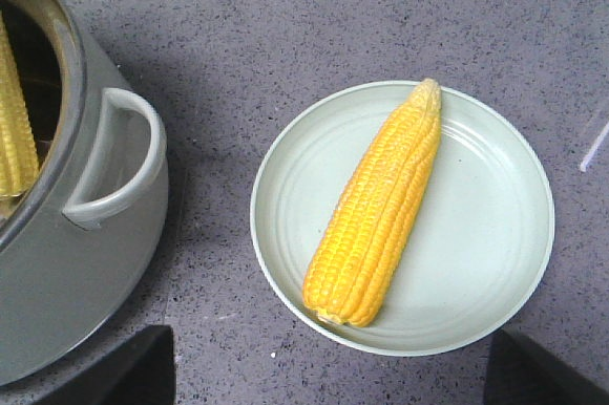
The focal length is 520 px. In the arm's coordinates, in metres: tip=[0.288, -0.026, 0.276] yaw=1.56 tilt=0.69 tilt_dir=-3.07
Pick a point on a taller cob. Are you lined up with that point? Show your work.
Taller cob: pixel (355, 259)
Where the gripper would land if lowered vertically: (353, 396)
Gap right in the picture ≈ 0.002 m
Gap up in the picture ≈ 0.074 m
Picture right, in the arm's axes = (cos(yaw), sin(yaw)) = (cos(1.56), sin(1.56)) = (0.011, 1.000)
Picture up, in the arm's axes = (-sin(yaw), cos(yaw)) = (-1.000, 0.011)
Move = gap right · picture right + gap up · picture up = 0.002 · (0.011, 1.000) + 0.074 · (-1.000, 0.011) = (-0.074, 0.003) m
New position = tip + move = (0.288, -0.026) + (-0.074, 0.003) = (0.214, -0.023) m
Distance to move = √((-0.074)² + 0.003²) = 0.074 m
Lined up (within 0.02 m)? 0.074 ≥ 0.02, so no
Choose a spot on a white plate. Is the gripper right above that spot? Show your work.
White plate: pixel (475, 259)
Where the gripper would land if lowered vertically: (353, 396)
Gap right in the picture ≈ 0.080 m
Gap up in the picture ≈ 0.088 m
Picture right, in the arm's axes = (cos(yaw), sin(yaw)) = (cos(1.56), sin(1.56)) = (0.011, 1.000)
Picture up, in the arm's axes = (-sin(yaw), cos(yaw)) = (-1.000, 0.011)
Move = gap right · picture right + gap up · picture up = 0.080 · (0.011, 1.000) + 0.088 · (-1.000, 0.011) = (-0.087, 0.081) m
New position = tip + move = (0.288, -0.026) + (-0.087, 0.081) = (0.201, 0.055) m
Distance to move = √((-0.087)² + 0.081²) = 0.119 m
Lined up (within 0.02 m)? 0.119 ≥ 0.02, so no
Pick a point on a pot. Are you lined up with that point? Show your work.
Pot: pixel (80, 235)
Where the gripper would land if lowered vertically: (353, 396)
Gap right in the picture ≈ -0.136 m
Gap up in the picture ≈ 0.074 m
Picture right, in the arm's axes = (cos(yaw), sin(yaw)) = (cos(1.56), sin(1.56)) = (0.011, 1.000)
Picture up, in the arm's axes = (-sin(yaw), cos(yaw)) = (-1.000, 0.011)
Move = gap right · picture right + gap up · picture up = -0.136 · (0.011, 1.000) + 0.074 · (-1.000, 0.011) = (-0.075, -0.135) m
New position = tip + move = (0.288, -0.026) + (-0.075, -0.135) = (0.213, -0.161) m
Distance to move = √((-0.075)² + (-0.135)²) = 0.154 m
Lined up (within 0.02 m)? 0.154 ≥ 0.02, so no
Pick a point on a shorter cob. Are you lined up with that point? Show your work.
Shorter cob: pixel (19, 165)
Where the gripper would land if lowered vertically: (353, 396)
Gap right in the picture ≈ -0.188 m
Gap up in the picture ≈ 0.122 m
Picture right, in the arm's axes = (cos(yaw), sin(yaw)) = (cos(1.56), sin(1.56)) = (0.011, 1.000)
Picture up, in the arm's axes = (-sin(yaw), cos(yaw)) = (-1.000, 0.011)
Move = gap right · picture right + gap up · picture up = -0.188 · (0.011, 1.000) + 0.122 · (-1.000, 0.011) = (-0.124, -0.187) m
New position = tip + move = (0.288, -0.026) + (-0.124, -0.187) = (0.164, -0.213) m
Distance to move = √((-0.124)² + (-0.187)²) = 0.224 m
Lined up (within 0.02 m)? 0.224 ≥ 0.02, so no
